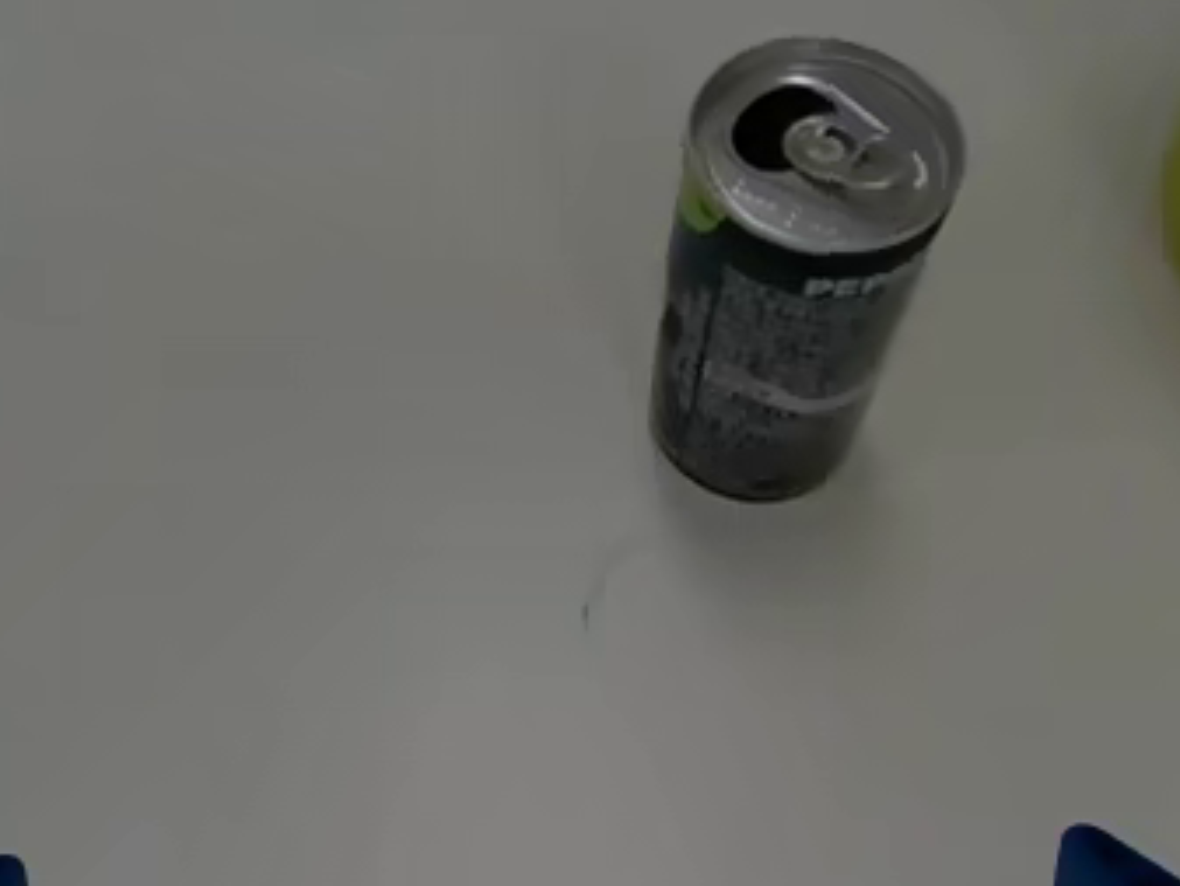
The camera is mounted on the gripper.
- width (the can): 47 mm
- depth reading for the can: 251 mm
